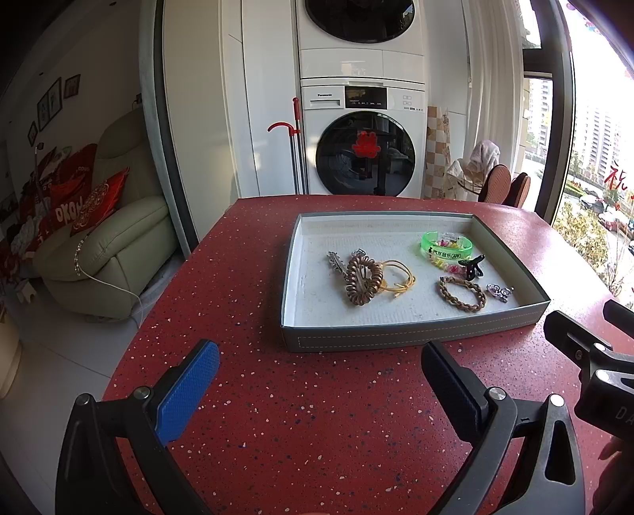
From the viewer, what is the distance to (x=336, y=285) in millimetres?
273

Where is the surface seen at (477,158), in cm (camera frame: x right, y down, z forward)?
(67.1, -48.1, 80.4)

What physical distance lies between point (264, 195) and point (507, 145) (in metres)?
1.265

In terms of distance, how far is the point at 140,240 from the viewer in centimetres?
79.9

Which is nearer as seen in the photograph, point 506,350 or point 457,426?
point 457,426

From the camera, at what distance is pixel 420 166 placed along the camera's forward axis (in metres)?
1.099

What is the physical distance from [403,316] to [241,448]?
18.8cm

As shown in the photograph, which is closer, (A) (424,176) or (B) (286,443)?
(B) (286,443)

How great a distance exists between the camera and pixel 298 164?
3.071 feet

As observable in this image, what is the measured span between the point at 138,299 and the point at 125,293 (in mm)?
85

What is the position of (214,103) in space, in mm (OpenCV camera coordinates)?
(-389, -622, 687)

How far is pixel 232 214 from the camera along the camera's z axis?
46.0 centimetres

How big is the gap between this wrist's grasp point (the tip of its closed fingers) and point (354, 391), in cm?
8.1

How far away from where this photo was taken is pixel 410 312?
0.763 ft

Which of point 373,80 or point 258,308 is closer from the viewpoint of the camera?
point 258,308

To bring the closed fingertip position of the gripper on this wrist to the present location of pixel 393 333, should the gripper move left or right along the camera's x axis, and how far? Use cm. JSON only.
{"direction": "right", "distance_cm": 6.0}

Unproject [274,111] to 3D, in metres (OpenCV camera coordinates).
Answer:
(-0.217, -0.757, 0.972)

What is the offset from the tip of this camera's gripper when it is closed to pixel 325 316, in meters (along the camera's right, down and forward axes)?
(0.006, 0.010, 0.107)

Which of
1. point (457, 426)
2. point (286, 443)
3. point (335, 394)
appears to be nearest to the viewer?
point (457, 426)

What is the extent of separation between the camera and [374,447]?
0.137 meters

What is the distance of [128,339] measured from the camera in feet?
2.805

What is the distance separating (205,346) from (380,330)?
0.133 meters

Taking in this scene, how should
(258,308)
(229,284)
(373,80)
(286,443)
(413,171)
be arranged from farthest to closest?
(413,171) → (373,80) → (229,284) → (258,308) → (286,443)

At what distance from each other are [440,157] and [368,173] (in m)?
0.425

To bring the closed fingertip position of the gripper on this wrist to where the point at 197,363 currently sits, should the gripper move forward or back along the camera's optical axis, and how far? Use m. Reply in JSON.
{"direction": "back", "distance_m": 0.043}

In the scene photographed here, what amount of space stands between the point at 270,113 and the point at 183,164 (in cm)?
47.8

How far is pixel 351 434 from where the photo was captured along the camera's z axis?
0.147 m
